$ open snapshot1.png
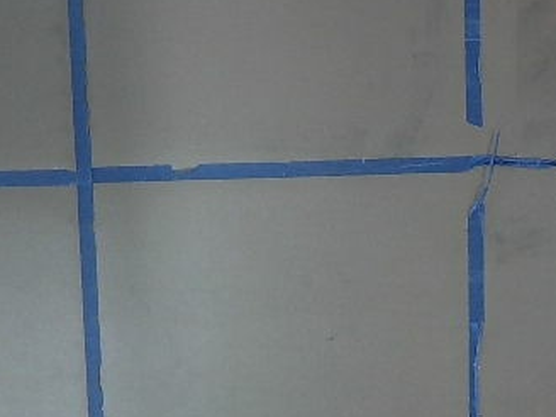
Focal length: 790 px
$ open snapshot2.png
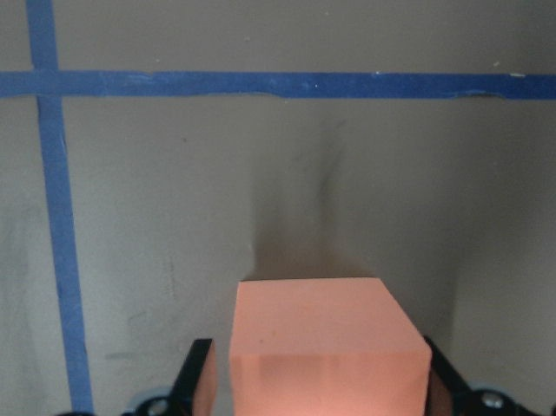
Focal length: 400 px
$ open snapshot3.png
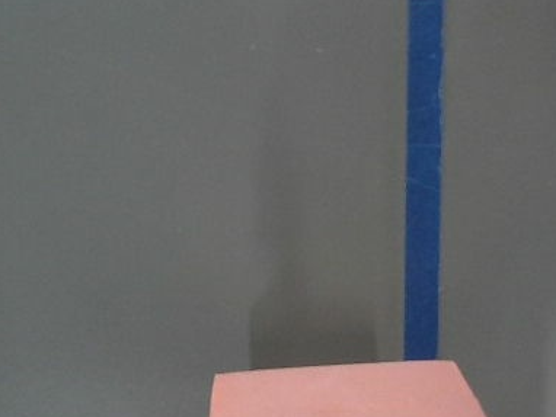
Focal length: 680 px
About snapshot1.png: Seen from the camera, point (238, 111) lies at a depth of 486 millimetres.
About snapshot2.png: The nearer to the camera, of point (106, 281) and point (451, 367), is point (451, 367).
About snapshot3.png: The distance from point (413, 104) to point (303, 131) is 31 millimetres.
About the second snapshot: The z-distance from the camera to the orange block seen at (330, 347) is 122 millimetres.
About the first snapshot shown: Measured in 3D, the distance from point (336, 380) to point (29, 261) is 206 millimetres.
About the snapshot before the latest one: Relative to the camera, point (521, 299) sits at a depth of 182 millimetres.
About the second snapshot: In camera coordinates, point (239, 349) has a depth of 123 millimetres.
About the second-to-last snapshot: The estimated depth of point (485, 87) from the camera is 161 millimetres.
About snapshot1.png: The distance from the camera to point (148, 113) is 490 millimetres.
